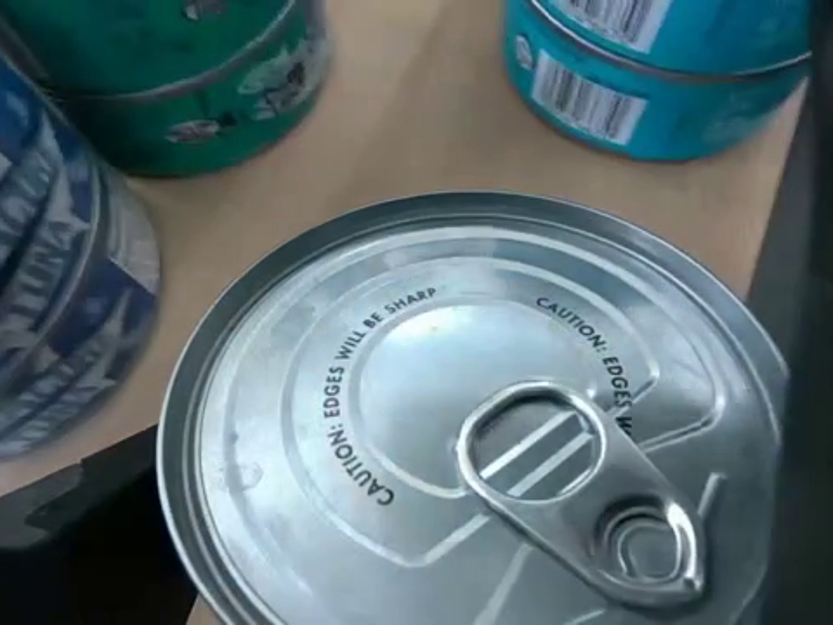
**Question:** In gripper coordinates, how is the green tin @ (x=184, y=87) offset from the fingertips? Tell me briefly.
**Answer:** That's 0.07 m to the left, 0.06 m up and 0.05 m forward.

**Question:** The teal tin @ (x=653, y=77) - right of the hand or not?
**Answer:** yes

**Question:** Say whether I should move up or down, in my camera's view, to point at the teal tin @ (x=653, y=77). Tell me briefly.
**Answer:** Looks like up.

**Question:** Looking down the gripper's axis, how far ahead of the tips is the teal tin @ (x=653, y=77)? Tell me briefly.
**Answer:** About 0.04 m along the axis.

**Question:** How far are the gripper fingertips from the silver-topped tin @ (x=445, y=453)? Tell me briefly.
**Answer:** The fingertips are 0.03 m from the silver-topped tin @ (x=445, y=453).

